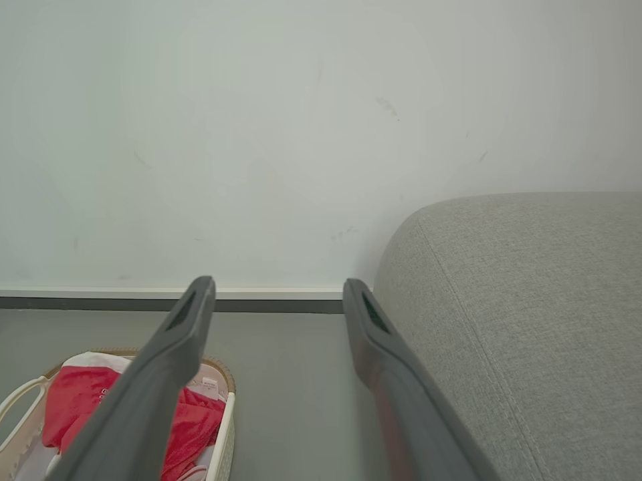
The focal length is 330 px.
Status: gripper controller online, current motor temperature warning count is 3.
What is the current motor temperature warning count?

The current motor temperature warning count is 3.

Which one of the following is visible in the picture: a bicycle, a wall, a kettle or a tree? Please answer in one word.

Wall

Identify whichever of pixel x=538, y=291 and the point at x=77, y=401 lies farther from the camera.

point at x=77, y=401

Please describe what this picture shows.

The picture shows two dark grey gripper fingers in front of a pale wall, with a basket holding red and white fabric on the left and a grey upholstered piece of furniture on the right.

Report the depth value at pixel x=309, y=373. Measure in metres. Roughly is fine. Leave out the unit.

0.61

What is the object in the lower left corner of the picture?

It is a light-coloured basket with fabric inside.

